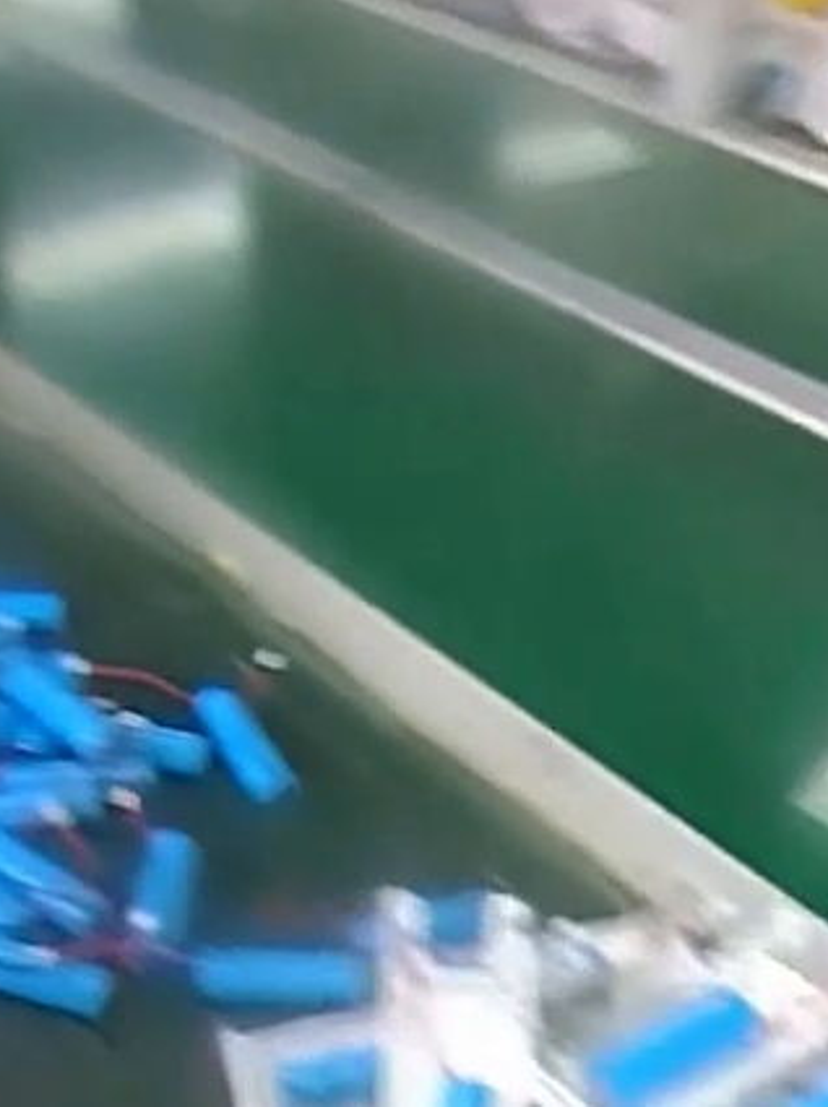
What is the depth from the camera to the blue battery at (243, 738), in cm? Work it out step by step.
Edge pixels: (204, 687), (278, 798)
True size across the view ≈ 4.6 cm
Apparent size = √((278 - 204)² + (798 - 687)²) = 133 px
Focal length ≈ 1640 px
Distance = focal length × true size / apparent size = 1640 × 4.6 / 133 = 56.7 cm
